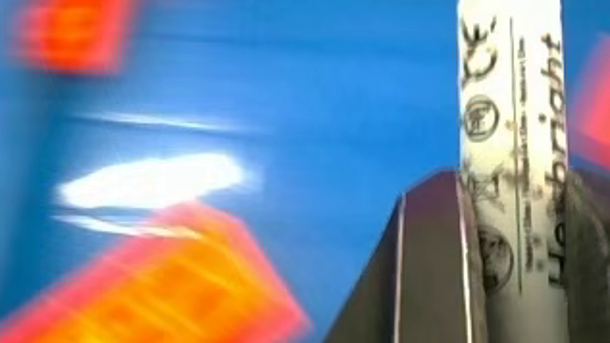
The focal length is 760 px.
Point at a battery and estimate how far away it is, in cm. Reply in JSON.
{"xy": [508, 137], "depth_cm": 9.4}
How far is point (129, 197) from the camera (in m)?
0.180
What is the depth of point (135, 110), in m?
0.191
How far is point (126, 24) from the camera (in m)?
0.199
